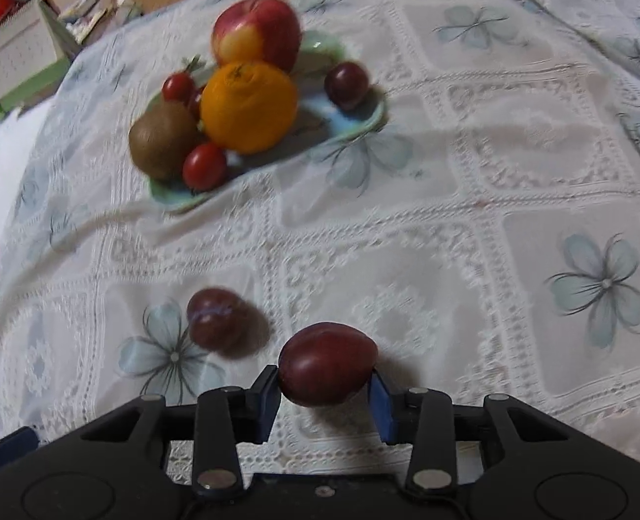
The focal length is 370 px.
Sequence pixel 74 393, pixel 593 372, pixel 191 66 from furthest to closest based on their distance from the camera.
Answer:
pixel 191 66 > pixel 74 393 > pixel 593 372

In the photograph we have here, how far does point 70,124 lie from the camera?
0.38m

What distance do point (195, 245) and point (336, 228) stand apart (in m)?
0.10

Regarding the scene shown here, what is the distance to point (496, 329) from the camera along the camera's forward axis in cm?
17.5

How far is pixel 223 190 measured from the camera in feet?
0.81

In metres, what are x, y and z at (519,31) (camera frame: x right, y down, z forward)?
(0.173, -0.206, 0.243)

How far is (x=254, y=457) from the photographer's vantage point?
0.579 feet

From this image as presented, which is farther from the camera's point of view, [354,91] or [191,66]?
[191,66]

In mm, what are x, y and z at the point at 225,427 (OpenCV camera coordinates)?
(-21, 37, 73)

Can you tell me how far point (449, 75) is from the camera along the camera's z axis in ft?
0.83

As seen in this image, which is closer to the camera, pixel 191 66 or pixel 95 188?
pixel 95 188

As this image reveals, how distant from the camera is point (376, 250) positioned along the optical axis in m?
0.21

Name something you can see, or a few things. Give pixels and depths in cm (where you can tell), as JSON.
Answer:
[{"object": "lace flower tablecloth", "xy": [490, 237]}, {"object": "loose plum", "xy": [217, 319], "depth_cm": 19.0}, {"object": "dark plum", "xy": [346, 85], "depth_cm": 24.3}, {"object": "kiwi", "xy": [163, 139], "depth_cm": 23.8}, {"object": "pale green plate", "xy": [369, 119], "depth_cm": 25.5}, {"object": "apple", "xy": [256, 31], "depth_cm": 23.0}]

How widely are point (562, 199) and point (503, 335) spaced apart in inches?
4.05

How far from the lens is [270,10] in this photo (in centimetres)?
23.2

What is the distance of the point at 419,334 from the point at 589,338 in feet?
0.33

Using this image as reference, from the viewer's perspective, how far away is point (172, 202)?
255mm

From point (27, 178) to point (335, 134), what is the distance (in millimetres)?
404
